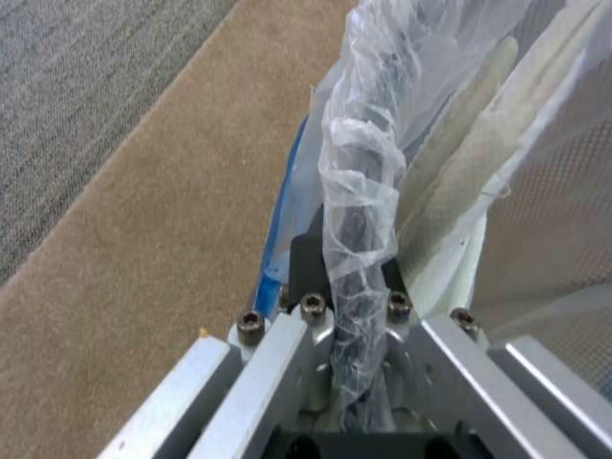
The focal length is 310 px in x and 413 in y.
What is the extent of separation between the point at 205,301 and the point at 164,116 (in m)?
0.216

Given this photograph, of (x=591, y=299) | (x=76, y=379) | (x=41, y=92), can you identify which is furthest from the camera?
(x=41, y=92)

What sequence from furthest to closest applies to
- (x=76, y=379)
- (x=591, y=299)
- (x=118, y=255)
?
(x=118, y=255), (x=76, y=379), (x=591, y=299)

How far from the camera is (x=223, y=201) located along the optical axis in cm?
42.1

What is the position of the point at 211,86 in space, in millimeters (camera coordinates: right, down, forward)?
(-144, -169, 477)

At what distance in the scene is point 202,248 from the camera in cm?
39.5

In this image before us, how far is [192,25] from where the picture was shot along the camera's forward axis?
1.691 ft

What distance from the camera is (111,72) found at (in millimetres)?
459

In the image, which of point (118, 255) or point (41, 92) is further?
point (41, 92)

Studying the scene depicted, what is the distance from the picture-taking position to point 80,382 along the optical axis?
1.065ft

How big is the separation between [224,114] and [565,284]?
42.4 cm

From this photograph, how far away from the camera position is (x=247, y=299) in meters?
0.388

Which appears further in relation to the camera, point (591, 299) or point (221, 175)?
point (221, 175)

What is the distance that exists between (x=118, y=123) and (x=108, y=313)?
207mm

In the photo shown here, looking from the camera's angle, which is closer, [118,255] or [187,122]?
[118,255]

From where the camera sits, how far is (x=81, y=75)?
44.8cm

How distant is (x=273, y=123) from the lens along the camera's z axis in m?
0.475

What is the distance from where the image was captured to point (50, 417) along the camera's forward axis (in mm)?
310

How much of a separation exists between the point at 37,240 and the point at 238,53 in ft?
1.113

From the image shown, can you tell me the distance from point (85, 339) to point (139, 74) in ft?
0.972

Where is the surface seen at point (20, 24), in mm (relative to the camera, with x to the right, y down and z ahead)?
(-422, -232, 456)

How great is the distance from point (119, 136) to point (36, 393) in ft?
0.828

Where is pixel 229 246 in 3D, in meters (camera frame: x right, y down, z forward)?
(-0.099, 0.013, 0.403)
